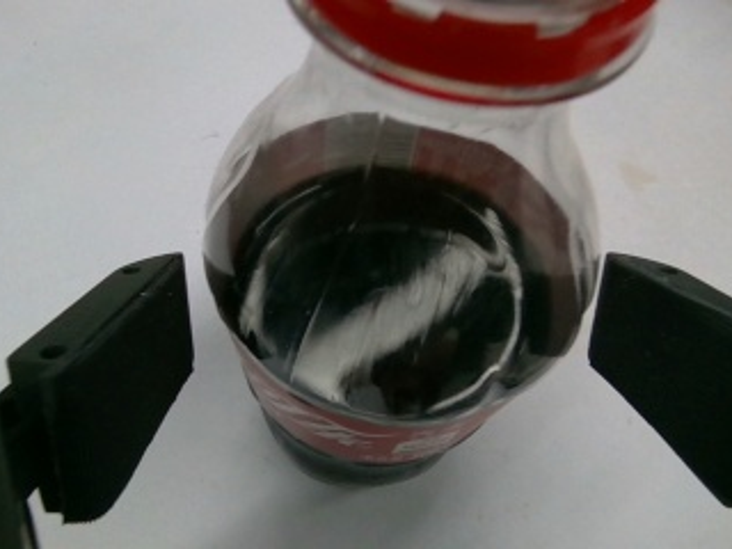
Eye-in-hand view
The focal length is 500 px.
Relative to the spot at pixel (62, 328), how far back does the spot at pixel (209, 511) sit?
A: 0.076 meters
B: 0.124 meters
Answer:
A: 0.076 meters
Measured from the camera, is the spot at pixel (568, 492) farther than the spot at pixel (714, 422)?
A: Yes
B: No
Answer:
A: Yes
Guess how far the spot at pixel (520, 488) is from the lens.
A: 0.079 meters
B: 0.316 meters
C: 0.158 meters
Answer:
C: 0.158 meters
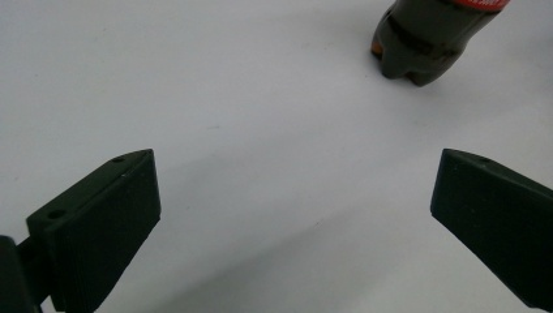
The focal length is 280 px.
Measured from the camera, is the spot at pixel (348, 266) farther than the spot at pixel (474, 60)?
A: Yes
B: No
Answer:
B: No
Guess how far the spot at pixel (414, 128) is from the lens.
A: 0.191 meters
B: 0.099 meters
Answer:
A: 0.191 meters
